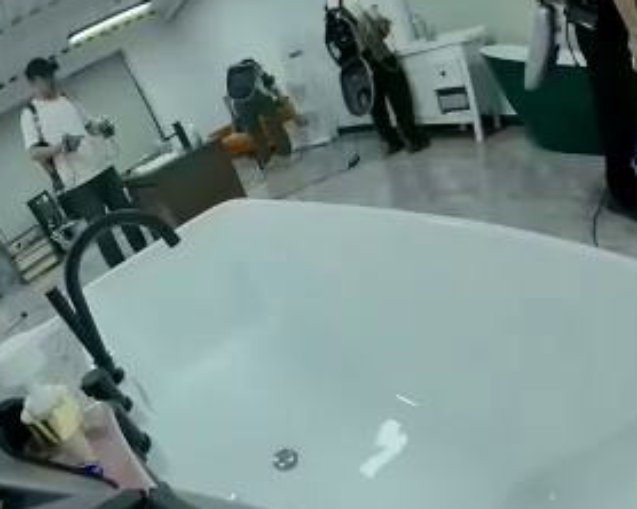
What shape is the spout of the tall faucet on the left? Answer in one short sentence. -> The spout curves over in an arch, like an upside-down U.
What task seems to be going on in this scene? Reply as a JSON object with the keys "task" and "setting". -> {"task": "people wearing backpack-like gear seem to be practising or recording chores with hand-held grippers, here beside a bathtub", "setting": "a large indoor room with bathroom fixtures and furniture"}
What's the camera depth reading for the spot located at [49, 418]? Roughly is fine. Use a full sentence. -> Looking through the camera, the spot located at [49, 418] is about 15 centimeters away.
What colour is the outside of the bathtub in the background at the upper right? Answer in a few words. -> Dark green
